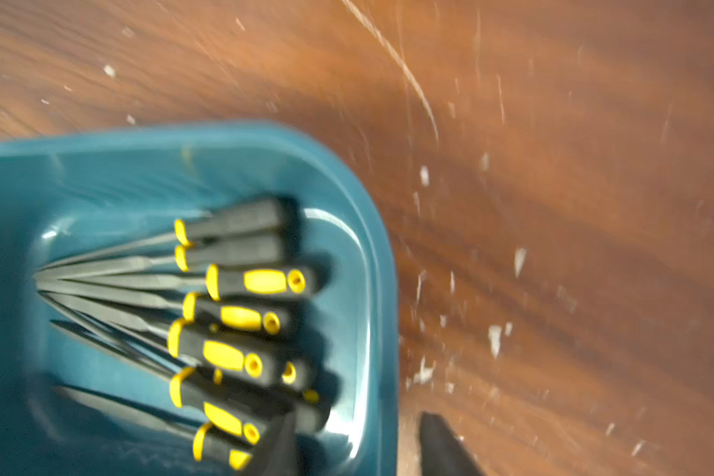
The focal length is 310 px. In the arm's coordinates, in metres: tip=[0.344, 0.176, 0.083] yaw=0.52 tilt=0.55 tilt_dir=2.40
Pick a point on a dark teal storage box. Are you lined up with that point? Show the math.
Dark teal storage box: at (1, 461)
Going straight down, the gripper lands at: (375, 376)
Offset right in the picture ≈ -0.196 m
Offset up in the picture ≈ -0.047 m
Picture right, in the arm's axes = (cos(yaw), sin(yaw)) = (cos(0.52), sin(0.52)) = (0.868, 0.497)
Picture up, in the arm's axes = (-sin(yaw), cos(yaw)) = (-0.497, 0.868)
Move = offset right · picture right + offset up · picture up = -0.196 · (0.868, 0.497) + (-0.047) · (-0.497, 0.868) = (-0.147, -0.138) m
New position = tip + move = (0.344, 0.176) + (-0.147, -0.138) = (0.197, 0.038) m
Distance to move = √((-0.147)² + (-0.138)²) = 0.202 m
Lined up (within 0.02 m)? 0.202 ≥ 0.02, so no
